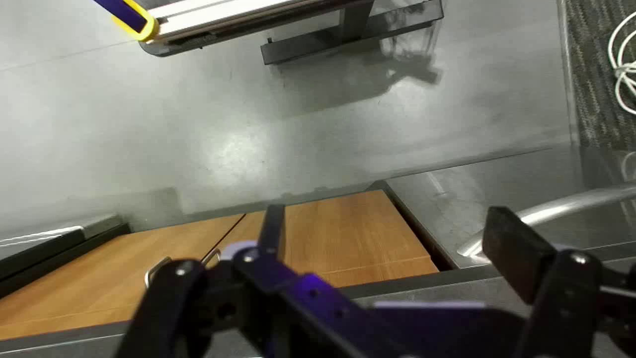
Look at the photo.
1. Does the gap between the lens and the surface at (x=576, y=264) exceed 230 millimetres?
No
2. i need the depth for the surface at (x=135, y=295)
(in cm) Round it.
About 67 centimetres
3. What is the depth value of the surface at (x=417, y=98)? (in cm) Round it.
About 128 centimetres
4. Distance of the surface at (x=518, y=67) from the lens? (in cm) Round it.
About 123 centimetres
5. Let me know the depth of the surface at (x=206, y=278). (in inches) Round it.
About 4 inches
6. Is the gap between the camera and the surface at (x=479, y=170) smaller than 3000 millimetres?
Yes
